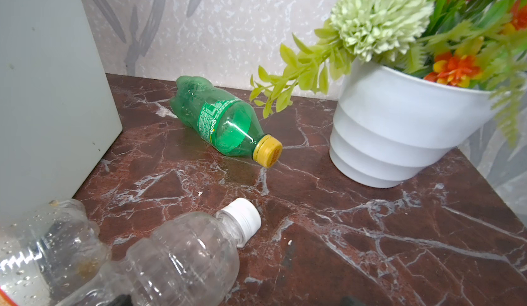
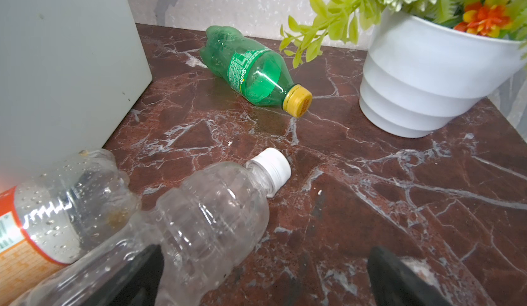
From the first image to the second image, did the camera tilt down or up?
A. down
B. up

A. down

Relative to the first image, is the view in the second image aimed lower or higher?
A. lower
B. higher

A. lower

